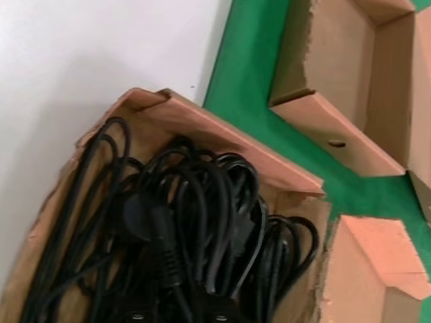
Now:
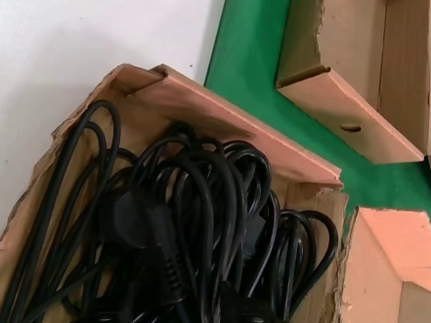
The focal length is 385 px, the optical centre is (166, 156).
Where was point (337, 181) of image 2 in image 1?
[320, 190]
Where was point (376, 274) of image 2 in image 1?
[359, 277]
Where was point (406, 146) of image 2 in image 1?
[387, 161]
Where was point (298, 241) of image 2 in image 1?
[283, 242]
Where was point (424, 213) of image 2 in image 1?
[399, 221]
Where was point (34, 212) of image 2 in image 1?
[59, 207]
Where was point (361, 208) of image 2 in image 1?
[342, 215]
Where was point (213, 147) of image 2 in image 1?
[209, 158]
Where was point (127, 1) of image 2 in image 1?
[138, 31]
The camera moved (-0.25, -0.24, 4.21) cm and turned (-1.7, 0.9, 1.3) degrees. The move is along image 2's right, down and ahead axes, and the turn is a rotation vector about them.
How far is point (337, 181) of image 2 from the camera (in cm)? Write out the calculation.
In image 1: (320, 190)
Lens distortion: small
Without the rotation = (320, 190) rotated by (1.7, -0.9, -1.3) degrees = (313, 175)
Parallax in x = 313 - 337 = -24 px
Pixels from centre = 313 - 166 = 147 px
Depth = (focal length * move right - pixels from centre * move ahead) / parallax = (385 * (-0.25) - 147 * 4.21) / (-24) = (-96.25 - 618.87) / (-24) = -715.12 / (-24) = 29.8 cm
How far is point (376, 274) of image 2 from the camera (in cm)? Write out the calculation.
In image 1: (359, 277)
Lens distortion: small
Without the rotation = (359, 277) rotated by (1.7, -0.9, -1.3) degrees = (352, 259)
Parallax in x = 352 - 376 = -24 px
Pixels from centre = 352 - 166 = 186 px
Depth = (focal length * move right - pixels from centre * move ahead) / parallax = (385 * (-0.25) - 186 * 4.21) / (-24) = (-96.25 - 783.06) / (-24) = -879.31 / (-24) = 36.6 cm
